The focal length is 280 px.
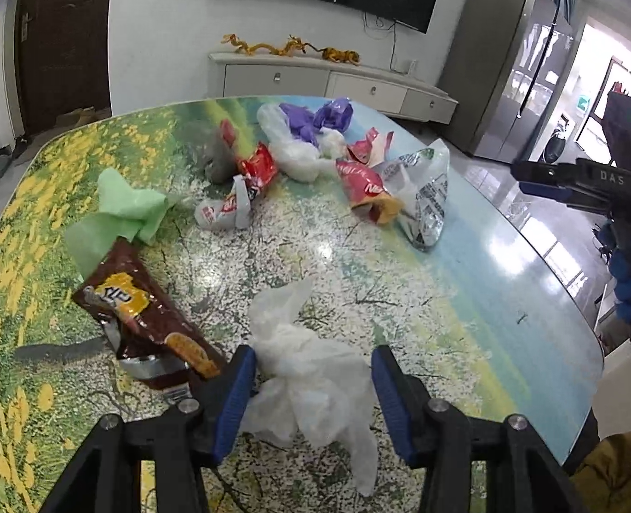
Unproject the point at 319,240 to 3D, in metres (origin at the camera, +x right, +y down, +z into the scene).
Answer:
(0.003, -0.012, 0.203)

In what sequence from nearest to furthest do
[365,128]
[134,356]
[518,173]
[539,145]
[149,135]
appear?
[134,356]
[518,173]
[149,135]
[365,128]
[539,145]

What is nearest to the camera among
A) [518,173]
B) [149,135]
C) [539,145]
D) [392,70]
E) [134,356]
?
[134,356]

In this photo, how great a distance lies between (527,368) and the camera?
0.157 m

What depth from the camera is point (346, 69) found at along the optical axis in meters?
1.389

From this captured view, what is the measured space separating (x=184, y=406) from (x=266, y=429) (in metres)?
0.049

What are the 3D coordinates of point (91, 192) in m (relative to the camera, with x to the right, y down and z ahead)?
(-0.208, -0.065, 0.198)

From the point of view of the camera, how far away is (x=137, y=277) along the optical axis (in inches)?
4.61

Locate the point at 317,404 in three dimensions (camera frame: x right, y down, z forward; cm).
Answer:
(0.1, 6.1, 10.5)

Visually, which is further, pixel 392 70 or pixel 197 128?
pixel 392 70

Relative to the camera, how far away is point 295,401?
0.107 metres

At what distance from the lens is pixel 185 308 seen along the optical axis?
14.6 cm

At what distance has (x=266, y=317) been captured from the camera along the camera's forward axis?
0.136 meters

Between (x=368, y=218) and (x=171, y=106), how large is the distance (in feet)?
1.188

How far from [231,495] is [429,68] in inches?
103.61

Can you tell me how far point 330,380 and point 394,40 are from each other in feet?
7.405

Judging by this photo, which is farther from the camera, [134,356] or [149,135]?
[149,135]

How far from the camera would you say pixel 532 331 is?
0.600ft

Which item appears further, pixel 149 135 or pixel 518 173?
pixel 149 135

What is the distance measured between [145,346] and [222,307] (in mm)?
54

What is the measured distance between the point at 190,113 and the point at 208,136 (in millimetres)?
96

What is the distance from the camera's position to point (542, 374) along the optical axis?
155 mm

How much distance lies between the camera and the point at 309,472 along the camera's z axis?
0.099m
